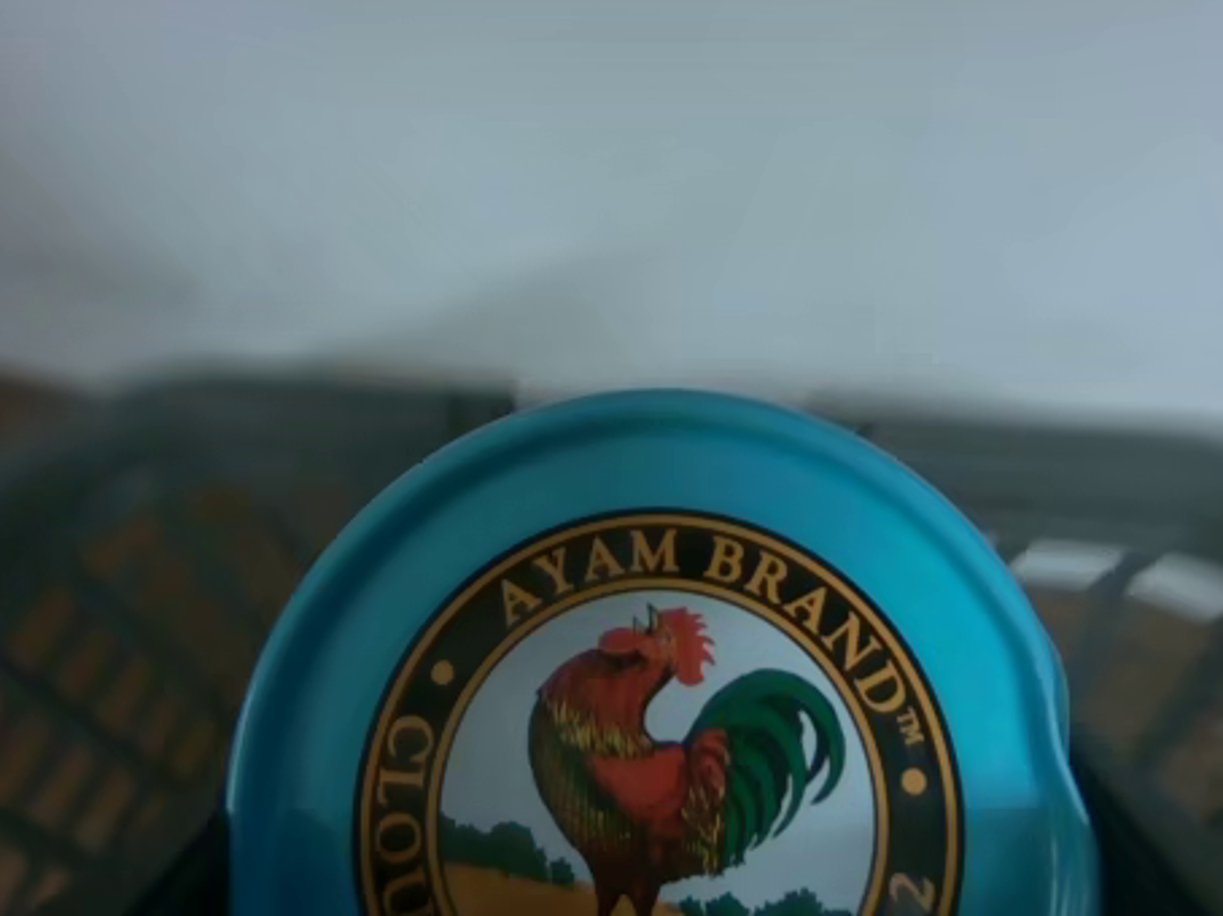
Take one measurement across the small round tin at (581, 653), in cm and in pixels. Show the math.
Actual size ~ 6.5 cm
Opposite edges: (265, 653), (1051, 653)
Size in the image = 1051 - 265 = 786 px
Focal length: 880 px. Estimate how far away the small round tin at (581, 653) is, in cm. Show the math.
Distance from the camera = focal length * actual size / size in the image = 880 * 6.5 / 786 = 7.3 cm
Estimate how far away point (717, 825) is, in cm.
7.1
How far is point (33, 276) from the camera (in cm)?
63.1
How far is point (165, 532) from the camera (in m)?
0.305
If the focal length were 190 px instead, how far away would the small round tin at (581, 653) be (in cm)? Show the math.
Distance from the camera = focal length * actual size / size in the image = 190 * 6.5 / 786 = 1.6 cm
